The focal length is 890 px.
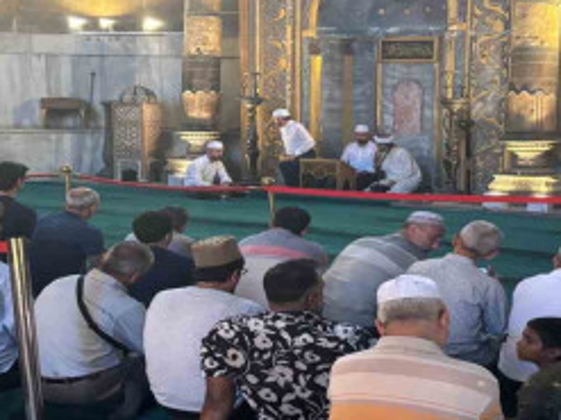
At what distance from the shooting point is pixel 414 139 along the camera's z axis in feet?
38.1

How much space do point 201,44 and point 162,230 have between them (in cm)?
821

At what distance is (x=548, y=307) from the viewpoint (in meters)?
3.35

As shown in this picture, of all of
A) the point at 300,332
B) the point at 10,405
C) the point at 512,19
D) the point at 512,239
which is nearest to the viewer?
the point at 300,332

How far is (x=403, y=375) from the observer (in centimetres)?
217

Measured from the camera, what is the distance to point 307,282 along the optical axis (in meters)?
2.80

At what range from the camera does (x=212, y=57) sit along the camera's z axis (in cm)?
1207

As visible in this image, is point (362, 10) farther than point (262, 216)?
Yes

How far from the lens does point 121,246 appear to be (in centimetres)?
348

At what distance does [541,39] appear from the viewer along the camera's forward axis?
33.6 ft

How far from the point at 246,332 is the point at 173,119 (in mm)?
10381

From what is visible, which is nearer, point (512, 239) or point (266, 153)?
point (512, 239)

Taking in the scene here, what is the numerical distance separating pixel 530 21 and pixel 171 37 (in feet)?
17.0

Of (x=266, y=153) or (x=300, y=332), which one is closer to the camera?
(x=300, y=332)

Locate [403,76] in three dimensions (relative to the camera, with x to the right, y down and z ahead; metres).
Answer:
(1.61, -1.76, 11.57)

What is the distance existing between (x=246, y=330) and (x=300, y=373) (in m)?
0.22

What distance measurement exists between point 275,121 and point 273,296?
914 centimetres

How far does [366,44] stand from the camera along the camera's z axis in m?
11.8

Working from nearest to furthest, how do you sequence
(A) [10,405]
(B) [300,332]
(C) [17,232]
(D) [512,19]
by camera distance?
1. (B) [300,332]
2. (A) [10,405]
3. (C) [17,232]
4. (D) [512,19]

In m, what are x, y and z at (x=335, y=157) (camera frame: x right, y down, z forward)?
(0.72, -0.69, 11.70)

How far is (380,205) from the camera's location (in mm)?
9731

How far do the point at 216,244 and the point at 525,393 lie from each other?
1.14 m

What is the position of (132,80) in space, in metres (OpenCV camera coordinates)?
(-2.12, -1.86, 12.83)
